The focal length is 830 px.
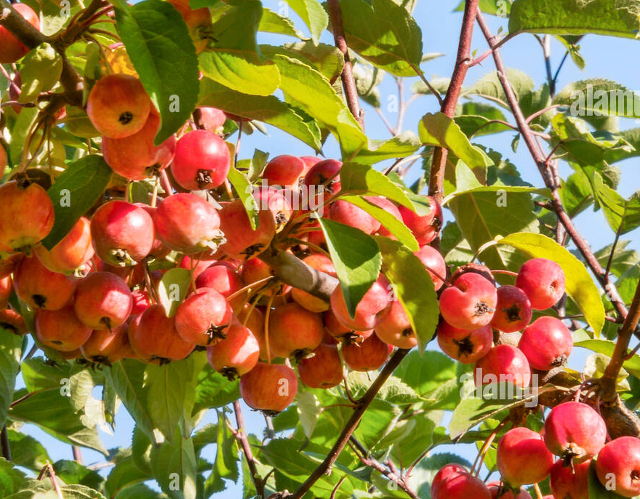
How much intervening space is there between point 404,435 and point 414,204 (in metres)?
1.70

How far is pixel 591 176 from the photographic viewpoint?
150 inches

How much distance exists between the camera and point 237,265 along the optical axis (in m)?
2.36

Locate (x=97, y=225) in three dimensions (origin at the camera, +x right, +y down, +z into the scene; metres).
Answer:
(-0.54, -0.06, 2.00)

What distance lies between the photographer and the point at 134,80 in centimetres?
184

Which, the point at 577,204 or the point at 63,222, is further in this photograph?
the point at 577,204

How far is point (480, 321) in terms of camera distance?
222cm

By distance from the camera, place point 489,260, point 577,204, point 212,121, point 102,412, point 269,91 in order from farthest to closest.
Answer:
point 577,204 > point 102,412 > point 489,260 > point 212,121 > point 269,91

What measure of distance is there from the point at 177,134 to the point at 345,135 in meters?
0.42

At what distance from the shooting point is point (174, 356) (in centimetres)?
218

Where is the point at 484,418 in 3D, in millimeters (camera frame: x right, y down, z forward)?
(475, 488, 2441)

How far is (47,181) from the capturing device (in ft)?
6.62

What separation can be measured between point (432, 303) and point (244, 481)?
207 cm

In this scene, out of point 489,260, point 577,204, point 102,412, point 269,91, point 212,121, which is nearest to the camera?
point 269,91

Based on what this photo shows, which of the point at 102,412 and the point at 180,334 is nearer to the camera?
the point at 180,334

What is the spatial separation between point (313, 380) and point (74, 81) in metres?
1.06

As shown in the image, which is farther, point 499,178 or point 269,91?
point 499,178

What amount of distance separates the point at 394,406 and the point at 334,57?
1425 mm

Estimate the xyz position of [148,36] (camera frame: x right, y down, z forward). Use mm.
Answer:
(-360, -445, 1723)

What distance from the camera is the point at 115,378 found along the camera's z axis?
8.76 ft

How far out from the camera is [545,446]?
7.89 feet

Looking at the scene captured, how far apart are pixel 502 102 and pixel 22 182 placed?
2972 mm

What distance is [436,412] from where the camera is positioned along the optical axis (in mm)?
3641
